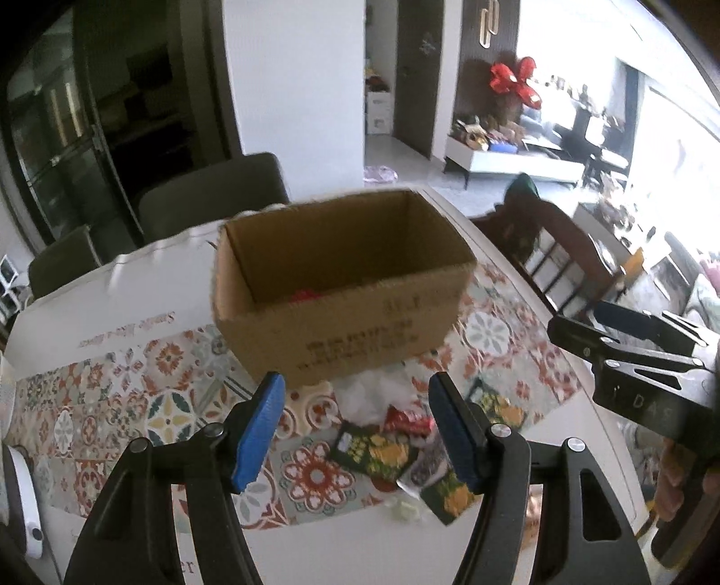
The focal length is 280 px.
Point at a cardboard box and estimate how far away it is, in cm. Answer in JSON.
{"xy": [388, 267], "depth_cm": 40.0}
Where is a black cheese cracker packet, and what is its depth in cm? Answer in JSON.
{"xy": [358, 449], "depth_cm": 25.9}
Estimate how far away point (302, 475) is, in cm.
25.0
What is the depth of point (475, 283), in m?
0.42
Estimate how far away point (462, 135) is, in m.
1.87
